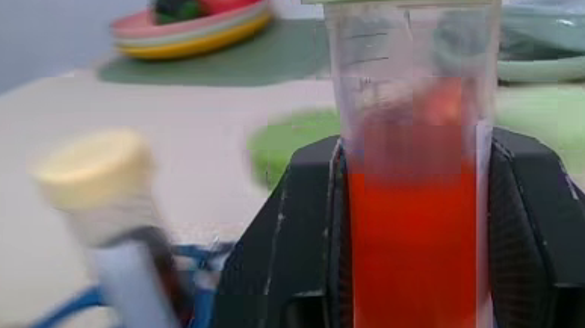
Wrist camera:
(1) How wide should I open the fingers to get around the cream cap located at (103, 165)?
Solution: That'd be about 1.2 in.
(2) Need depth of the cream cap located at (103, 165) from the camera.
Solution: The cream cap located at (103, 165) sits about 6.7 in away.
